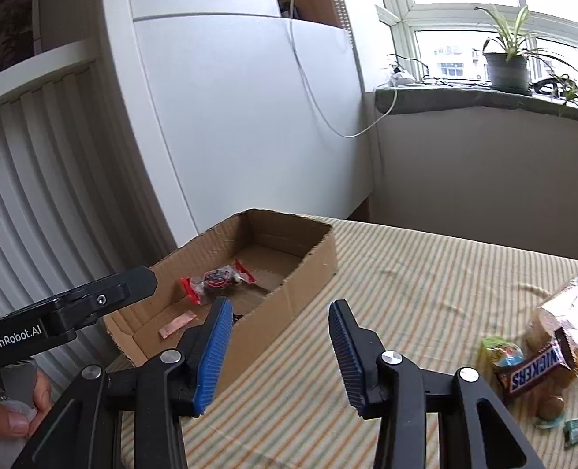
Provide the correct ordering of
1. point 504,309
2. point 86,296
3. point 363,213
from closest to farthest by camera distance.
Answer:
point 86,296
point 504,309
point 363,213

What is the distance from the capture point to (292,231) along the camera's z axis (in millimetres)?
369

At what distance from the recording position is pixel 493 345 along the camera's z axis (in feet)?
0.58

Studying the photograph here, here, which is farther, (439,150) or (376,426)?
(439,150)

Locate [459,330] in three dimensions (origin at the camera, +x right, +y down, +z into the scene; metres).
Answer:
(0.168, 0.093, 0.216)

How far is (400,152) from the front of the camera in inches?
28.54

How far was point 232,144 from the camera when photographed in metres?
0.40

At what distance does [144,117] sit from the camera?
270 mm

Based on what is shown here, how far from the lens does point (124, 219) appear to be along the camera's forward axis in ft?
1.29

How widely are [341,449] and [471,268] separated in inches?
9.98

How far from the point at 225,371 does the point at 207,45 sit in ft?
1.37

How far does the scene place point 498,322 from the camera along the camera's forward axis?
8.08 inches

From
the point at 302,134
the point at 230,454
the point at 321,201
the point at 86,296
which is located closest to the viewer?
the point at 86,296

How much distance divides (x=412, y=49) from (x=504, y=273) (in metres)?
1.34

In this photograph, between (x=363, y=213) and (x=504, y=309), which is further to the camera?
(x=363, y=213)

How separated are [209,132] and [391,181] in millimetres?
613

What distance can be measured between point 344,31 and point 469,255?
2.189 ft

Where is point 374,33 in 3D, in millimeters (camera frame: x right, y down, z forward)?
(309, -706, 729)

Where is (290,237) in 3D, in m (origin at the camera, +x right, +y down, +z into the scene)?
(0.002, 0.004, 0.374)

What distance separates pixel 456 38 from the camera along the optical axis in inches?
35.74

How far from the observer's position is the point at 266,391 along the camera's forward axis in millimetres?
211

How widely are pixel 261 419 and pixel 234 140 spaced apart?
1.216ft
